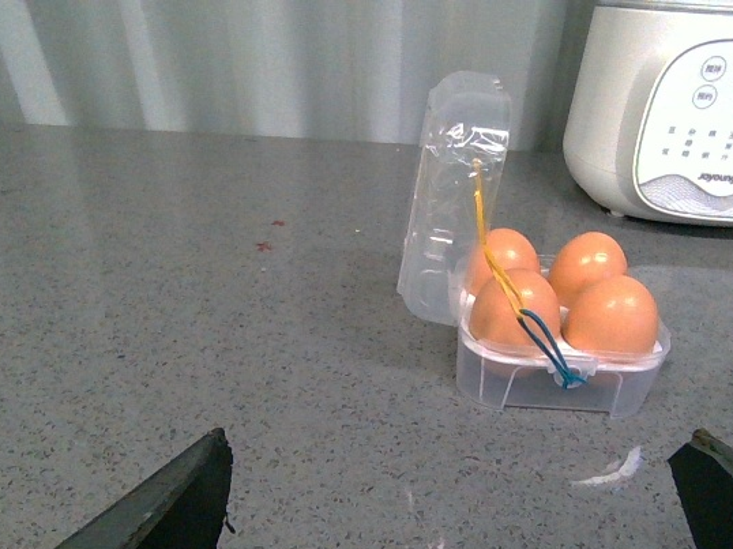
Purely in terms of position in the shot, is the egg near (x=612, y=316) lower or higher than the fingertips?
Higher
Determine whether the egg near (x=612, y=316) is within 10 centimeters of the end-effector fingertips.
No
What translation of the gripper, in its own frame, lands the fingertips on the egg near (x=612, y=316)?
8.5 centimeters right / 4.5 centimeters down / 13.7 centimeters forward
